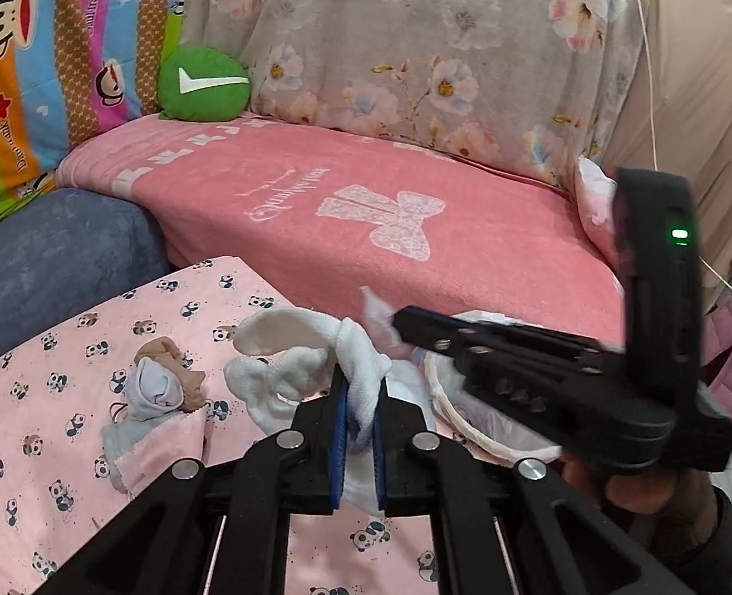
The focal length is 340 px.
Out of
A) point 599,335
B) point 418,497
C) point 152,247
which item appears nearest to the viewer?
point 418,497

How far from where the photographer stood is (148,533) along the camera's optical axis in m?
0.048

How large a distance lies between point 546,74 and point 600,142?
26.2 cm

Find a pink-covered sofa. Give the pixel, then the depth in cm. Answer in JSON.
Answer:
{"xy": [383, 217], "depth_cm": 62.2}

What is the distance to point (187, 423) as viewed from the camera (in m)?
0.276

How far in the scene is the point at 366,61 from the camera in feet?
2.862

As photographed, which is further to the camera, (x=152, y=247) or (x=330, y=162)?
(x=330, y=162)

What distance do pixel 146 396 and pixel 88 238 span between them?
48.7 cm

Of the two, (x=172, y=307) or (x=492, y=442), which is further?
(x=172, y=307)

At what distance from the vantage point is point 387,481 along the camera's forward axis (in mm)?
69

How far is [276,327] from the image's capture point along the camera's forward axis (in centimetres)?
13.2

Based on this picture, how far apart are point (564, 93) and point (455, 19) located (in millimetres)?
385

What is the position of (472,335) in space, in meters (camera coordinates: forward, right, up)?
(0.153, 0.049, -0.018)

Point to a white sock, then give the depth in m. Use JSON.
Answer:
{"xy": [299, 351], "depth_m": 0.129}

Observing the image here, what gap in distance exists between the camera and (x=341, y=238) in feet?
1.780

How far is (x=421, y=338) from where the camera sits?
0.170 metres

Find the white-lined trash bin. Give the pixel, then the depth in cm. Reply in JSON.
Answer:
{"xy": [472, 423], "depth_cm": 36.7}

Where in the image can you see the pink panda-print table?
[21, 457]

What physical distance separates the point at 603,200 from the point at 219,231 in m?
0.852

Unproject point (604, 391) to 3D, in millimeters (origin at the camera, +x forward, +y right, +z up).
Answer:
(88, 77, -31)

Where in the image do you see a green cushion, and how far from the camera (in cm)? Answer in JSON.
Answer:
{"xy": [203, 84], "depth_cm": 90.2}

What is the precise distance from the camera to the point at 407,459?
0.250ft
